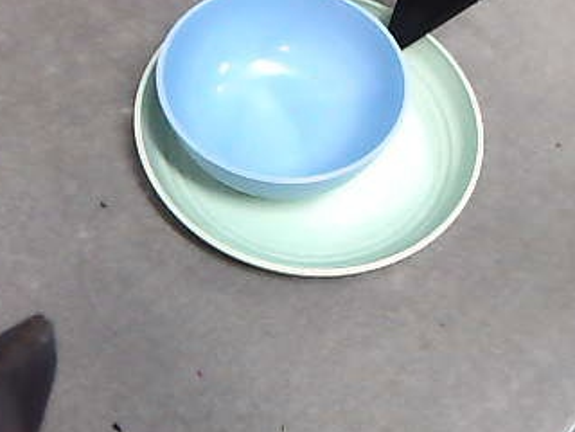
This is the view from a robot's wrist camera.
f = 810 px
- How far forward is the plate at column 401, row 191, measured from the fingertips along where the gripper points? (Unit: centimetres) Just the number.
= 33.6
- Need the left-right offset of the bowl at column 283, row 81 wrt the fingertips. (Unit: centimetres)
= 5.0 left
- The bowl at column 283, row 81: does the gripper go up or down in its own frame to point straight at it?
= down
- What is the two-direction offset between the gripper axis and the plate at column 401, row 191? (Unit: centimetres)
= 2.3 right and 12.8 down
